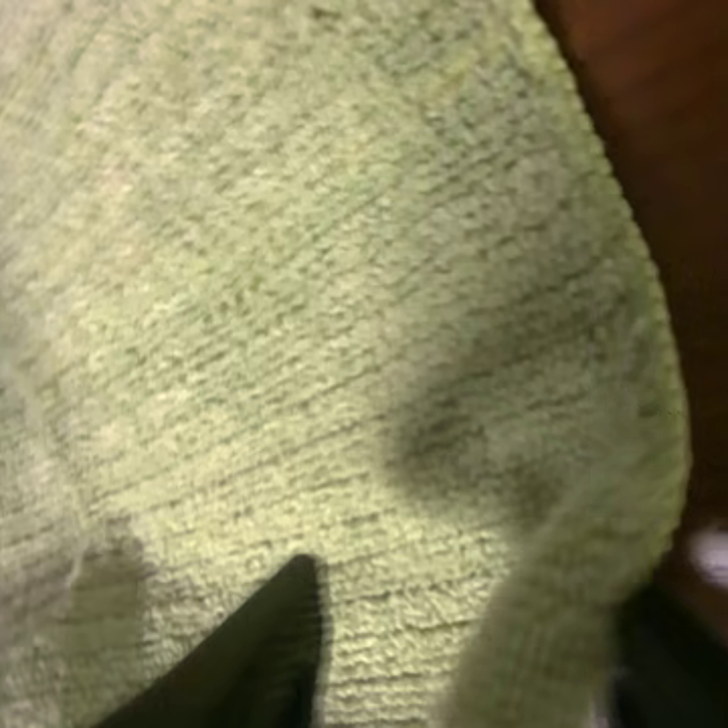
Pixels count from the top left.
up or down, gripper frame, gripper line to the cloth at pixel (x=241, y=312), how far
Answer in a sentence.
In the gripper frame, the vertical correction needed to align with the cloth at pixel (x=241, y=312) is 3.3 cm up.
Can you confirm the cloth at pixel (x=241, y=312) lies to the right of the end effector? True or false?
false
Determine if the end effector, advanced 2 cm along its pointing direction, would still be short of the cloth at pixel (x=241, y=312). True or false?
true
